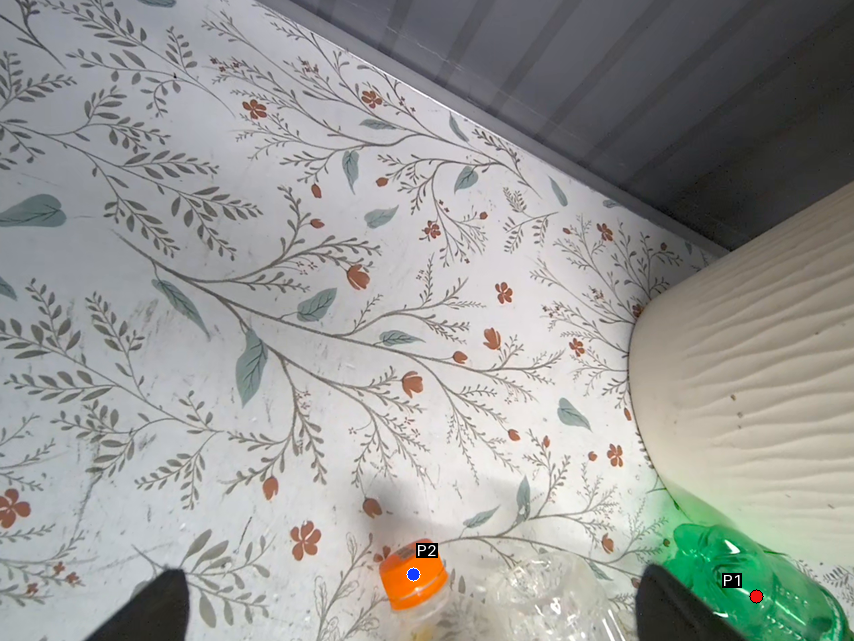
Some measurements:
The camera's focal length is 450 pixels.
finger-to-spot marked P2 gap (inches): 5
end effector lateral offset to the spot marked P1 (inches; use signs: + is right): +8
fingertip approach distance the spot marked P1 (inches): 5
